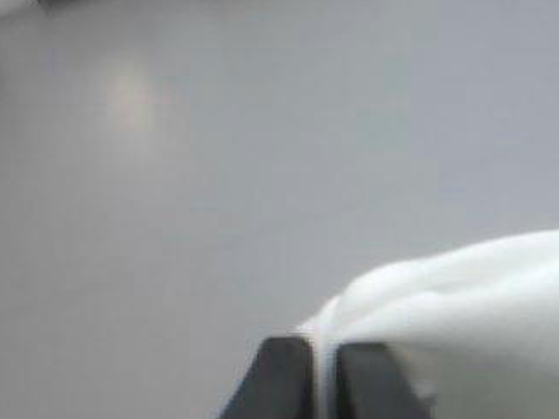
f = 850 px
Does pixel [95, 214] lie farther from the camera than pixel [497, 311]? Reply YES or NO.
YES

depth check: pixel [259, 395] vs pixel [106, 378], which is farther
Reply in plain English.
Of pixel [259, 395] and pixel [106, 378], the more remote from the camera is pixel [106, 378].

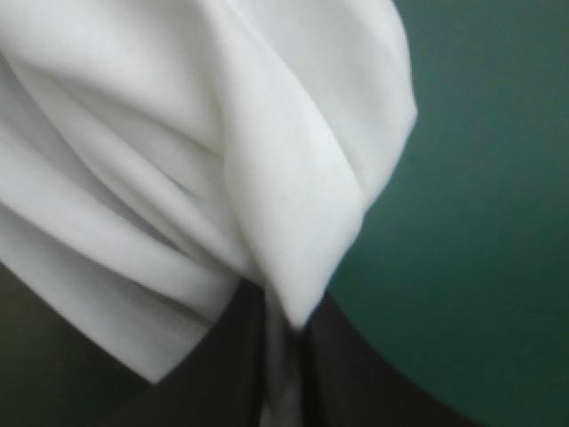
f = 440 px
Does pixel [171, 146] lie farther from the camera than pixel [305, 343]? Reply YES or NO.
YES

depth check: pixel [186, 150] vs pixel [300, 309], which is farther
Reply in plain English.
Of pixel [186, 150] and pixel [300, 309], the more remote from the camera is pixel [186, 150].

